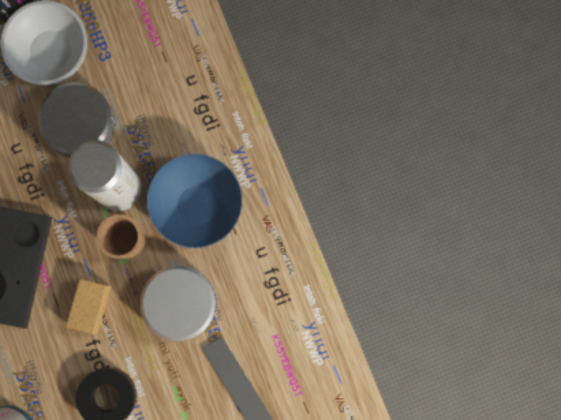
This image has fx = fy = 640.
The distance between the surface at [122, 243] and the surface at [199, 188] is 11 cm.
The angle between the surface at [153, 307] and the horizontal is 0°.
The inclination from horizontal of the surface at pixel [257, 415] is 0°.
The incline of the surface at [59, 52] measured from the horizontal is 0°.
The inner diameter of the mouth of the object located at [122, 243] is 4 cm.
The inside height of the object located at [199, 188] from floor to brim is 4 cm.
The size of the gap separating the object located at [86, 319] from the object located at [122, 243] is 3 cm.
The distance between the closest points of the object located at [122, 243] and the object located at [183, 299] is 3 cm.
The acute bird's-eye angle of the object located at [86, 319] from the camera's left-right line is 75°.
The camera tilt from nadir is 9°.
